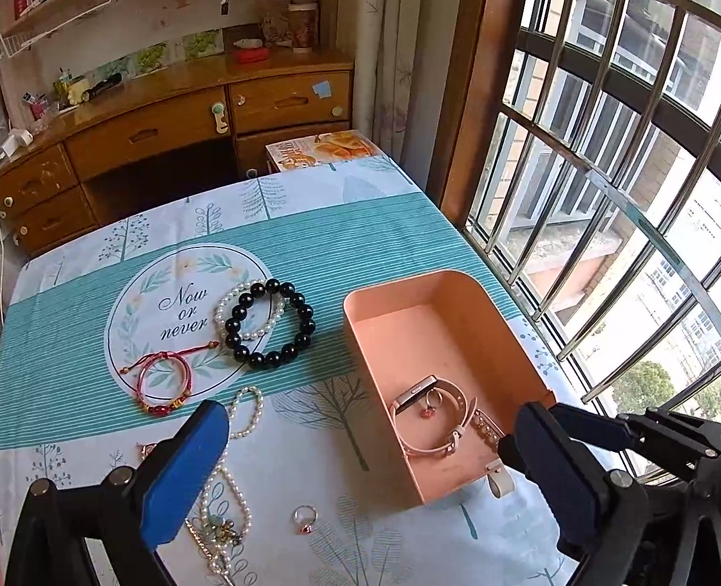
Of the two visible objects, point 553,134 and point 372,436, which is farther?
point 553,134

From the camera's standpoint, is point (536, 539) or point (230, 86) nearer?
point (536, 539)

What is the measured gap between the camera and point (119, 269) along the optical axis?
0.36 m

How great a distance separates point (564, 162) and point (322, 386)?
61.3cm

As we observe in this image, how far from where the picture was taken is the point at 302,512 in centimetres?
21.2

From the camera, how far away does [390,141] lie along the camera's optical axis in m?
0.96

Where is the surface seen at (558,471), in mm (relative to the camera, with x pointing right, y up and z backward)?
(55, -49, -73)

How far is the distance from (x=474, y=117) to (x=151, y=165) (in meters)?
0.91

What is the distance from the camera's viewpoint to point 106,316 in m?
0.31

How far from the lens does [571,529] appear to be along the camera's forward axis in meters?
0.06

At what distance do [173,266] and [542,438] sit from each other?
15.69 inches

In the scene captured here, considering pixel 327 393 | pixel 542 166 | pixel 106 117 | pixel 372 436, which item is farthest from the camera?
pixel 542 166

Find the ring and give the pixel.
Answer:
[305,516]

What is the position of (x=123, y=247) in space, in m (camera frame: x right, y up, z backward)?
(-0.326, 0.067, -0.382)

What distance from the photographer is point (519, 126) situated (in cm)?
75.7

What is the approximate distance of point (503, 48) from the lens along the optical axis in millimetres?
562

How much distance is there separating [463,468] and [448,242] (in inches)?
10.41

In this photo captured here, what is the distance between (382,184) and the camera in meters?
0.48
